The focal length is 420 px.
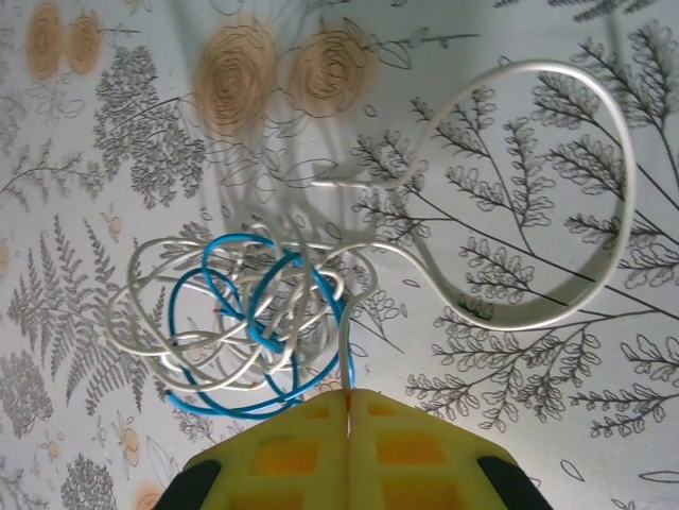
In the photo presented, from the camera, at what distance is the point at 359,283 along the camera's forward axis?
12.4 centimetres

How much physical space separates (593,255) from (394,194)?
0.052 m

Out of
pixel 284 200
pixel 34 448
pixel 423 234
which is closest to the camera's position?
pixel 423 234

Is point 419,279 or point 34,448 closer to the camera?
point 419,279

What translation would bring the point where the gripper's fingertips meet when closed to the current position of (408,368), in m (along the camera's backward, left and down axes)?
(-0.024, -0.018, -0.004)

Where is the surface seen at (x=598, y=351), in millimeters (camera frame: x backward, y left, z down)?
(-92, -58, 22)

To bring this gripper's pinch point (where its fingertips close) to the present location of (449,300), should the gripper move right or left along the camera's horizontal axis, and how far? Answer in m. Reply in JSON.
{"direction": "right", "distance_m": 0.027}

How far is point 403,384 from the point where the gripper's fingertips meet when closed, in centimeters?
2.9

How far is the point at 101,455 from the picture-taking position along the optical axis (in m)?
0.205

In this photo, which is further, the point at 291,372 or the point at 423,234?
the point at 291,372

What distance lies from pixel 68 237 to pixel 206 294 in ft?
0.351

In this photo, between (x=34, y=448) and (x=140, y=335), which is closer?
(x=140, y=335)

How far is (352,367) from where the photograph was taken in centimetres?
12.6

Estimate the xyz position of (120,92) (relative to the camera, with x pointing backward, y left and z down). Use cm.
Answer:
(-18.4, 9.9, -7.2)

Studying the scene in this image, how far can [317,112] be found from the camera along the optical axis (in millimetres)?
129

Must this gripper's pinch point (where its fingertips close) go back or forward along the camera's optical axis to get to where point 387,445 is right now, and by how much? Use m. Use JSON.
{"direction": "back", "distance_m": 0.022}

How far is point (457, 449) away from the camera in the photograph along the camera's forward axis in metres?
0.065

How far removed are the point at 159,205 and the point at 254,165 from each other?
2.15 inches

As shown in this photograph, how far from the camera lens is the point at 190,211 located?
6.39 inches

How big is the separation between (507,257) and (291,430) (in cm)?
6.5

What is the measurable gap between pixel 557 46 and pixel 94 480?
0.266m

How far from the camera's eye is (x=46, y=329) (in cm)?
23.0

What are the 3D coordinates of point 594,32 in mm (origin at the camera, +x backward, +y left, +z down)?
(-90, -56, -49)

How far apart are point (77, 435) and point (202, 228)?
5.80 inches

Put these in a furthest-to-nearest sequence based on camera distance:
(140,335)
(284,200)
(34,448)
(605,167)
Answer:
(34,448) → (140,335) → (284,200) → (605,167)

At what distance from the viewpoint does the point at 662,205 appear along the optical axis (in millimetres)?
86

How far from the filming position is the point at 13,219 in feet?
0.808
